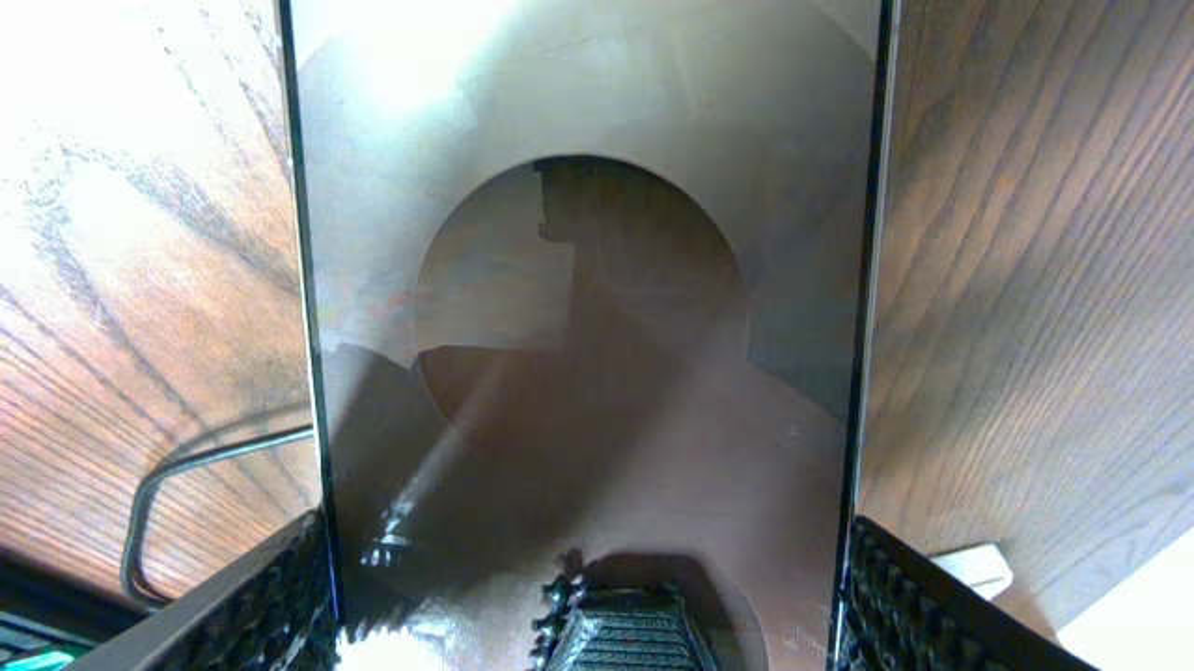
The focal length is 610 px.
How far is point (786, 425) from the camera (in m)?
0.08
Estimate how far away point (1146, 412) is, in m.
0.35
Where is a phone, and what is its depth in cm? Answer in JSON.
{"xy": [590, 166], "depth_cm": 7.4}
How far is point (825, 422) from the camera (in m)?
0.08
